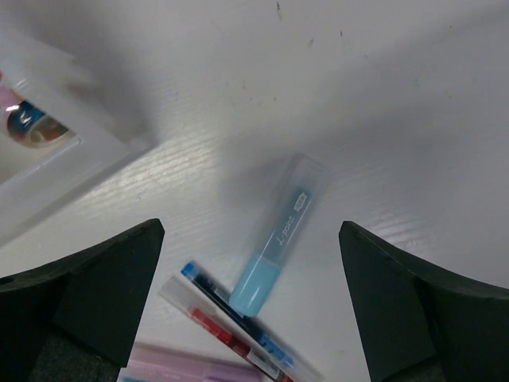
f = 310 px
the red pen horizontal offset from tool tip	60 mm to the left
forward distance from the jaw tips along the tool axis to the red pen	9 mm
